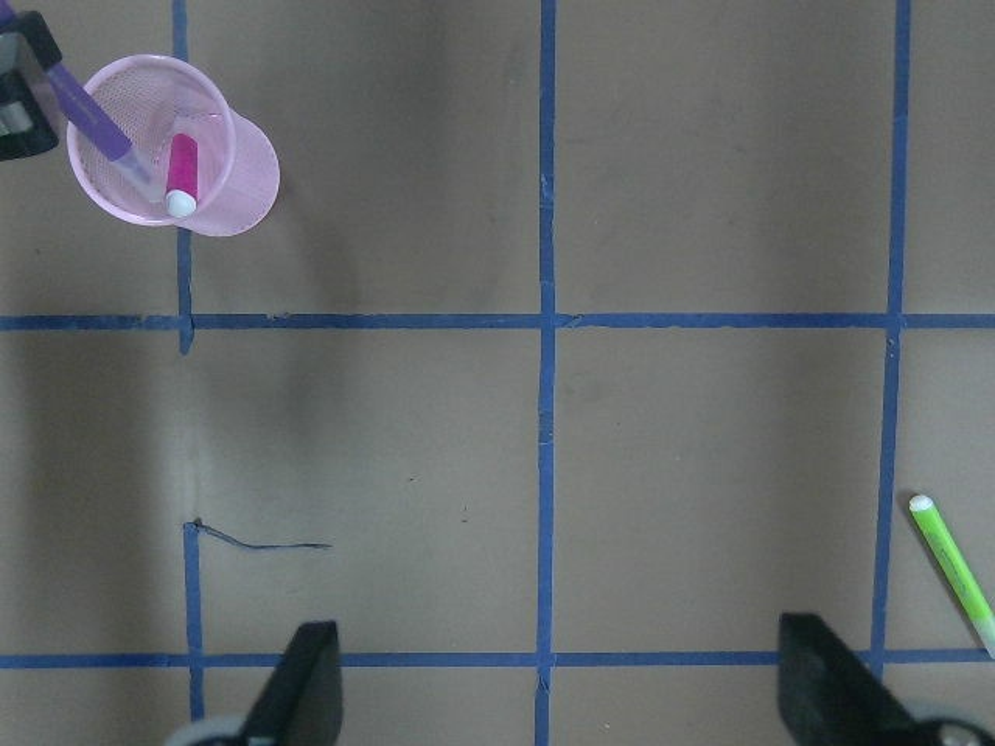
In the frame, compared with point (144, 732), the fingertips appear higher.
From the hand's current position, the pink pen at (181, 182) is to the left.
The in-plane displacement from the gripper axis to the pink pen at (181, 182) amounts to 19 cm to the left and 14 cm up.
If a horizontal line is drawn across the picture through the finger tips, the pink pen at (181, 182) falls above it.
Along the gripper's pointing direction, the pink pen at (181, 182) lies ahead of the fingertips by 25 cm.
